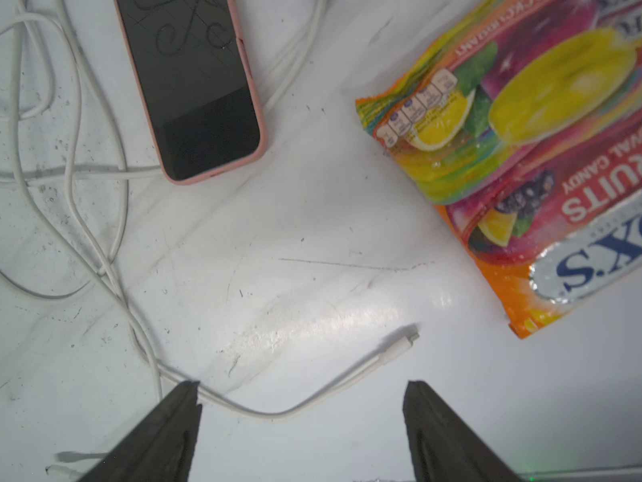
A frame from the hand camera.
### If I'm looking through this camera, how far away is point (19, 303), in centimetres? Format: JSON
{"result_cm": 21}

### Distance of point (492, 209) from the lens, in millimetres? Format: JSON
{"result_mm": 133}

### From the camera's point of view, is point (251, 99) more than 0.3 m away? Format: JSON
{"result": false}

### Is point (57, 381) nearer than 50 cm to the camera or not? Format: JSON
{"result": true}

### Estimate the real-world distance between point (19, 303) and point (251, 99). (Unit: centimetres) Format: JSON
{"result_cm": 26}

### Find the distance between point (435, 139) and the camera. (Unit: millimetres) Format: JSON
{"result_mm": 132}

